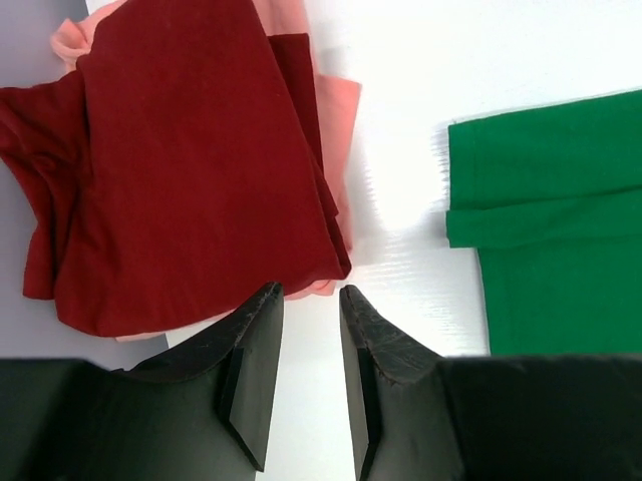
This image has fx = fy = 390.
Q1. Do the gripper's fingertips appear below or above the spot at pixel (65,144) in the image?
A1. below

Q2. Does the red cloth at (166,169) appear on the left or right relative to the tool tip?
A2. left

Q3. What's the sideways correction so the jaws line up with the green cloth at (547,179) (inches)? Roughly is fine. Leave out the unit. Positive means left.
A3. -5

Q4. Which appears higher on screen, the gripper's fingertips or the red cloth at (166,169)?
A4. the red cloth at (166,169)

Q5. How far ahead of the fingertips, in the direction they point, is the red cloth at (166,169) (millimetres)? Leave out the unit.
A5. 123

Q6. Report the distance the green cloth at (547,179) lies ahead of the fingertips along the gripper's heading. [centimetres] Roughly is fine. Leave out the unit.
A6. 9

